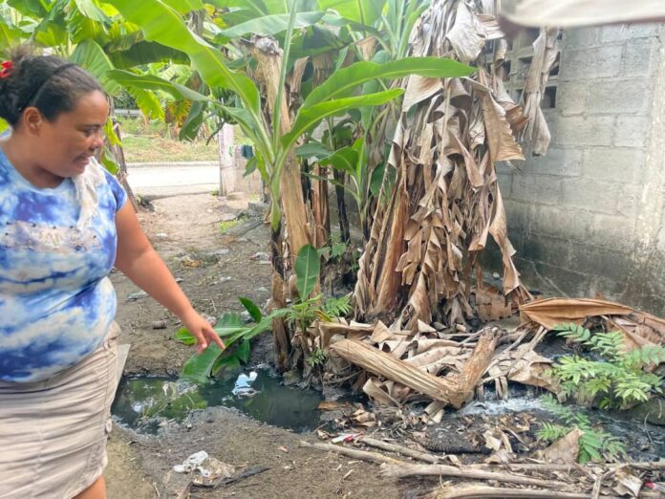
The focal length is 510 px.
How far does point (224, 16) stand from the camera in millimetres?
3279

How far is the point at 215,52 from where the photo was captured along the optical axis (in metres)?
2.51

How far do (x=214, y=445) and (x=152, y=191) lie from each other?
9590mm

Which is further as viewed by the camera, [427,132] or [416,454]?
[427,132]

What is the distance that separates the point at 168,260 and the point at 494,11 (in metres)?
4.82

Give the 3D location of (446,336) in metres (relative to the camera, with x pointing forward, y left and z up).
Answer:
(3.15, -0.70, -0.54)

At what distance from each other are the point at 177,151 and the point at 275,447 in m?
19.4

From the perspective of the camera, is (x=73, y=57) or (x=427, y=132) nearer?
(x=427, y=132)

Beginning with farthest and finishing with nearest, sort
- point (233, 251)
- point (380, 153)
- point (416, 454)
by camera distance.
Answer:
point (233, 251), point (380, 153), point (416, 454)

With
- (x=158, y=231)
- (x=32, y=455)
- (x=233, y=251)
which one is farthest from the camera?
(x=158, y=231)

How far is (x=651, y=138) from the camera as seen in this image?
2.93 metres

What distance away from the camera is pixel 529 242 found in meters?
3.77

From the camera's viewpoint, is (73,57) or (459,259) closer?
(459,259)

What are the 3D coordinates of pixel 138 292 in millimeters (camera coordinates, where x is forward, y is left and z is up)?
(5312, 2026, -443)

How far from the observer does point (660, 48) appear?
2.81m

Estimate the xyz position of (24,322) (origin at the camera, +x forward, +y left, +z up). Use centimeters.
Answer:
(134, 81, -19)

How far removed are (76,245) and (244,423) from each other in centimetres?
181

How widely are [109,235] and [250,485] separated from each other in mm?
1359

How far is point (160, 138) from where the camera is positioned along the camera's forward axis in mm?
21016

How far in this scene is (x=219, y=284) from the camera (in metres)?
5.39

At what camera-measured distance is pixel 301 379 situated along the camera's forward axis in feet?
10.9

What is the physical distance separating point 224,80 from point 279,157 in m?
0.50

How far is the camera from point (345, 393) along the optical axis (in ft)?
10.2
